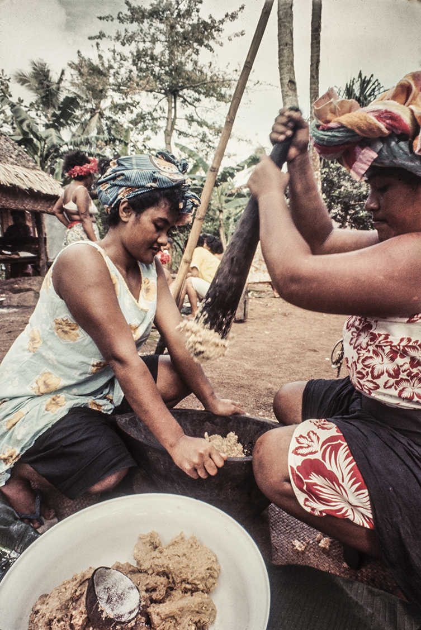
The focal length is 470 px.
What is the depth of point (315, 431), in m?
1.119
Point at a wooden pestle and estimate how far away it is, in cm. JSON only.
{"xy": [235, 263], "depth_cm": 125.3}
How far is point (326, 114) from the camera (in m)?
1.105
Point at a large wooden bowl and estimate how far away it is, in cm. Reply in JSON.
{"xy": [208, 490], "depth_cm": 124.2}
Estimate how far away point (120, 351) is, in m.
1.273
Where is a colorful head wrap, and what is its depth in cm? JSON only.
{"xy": [145, 179], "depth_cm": 131.2}
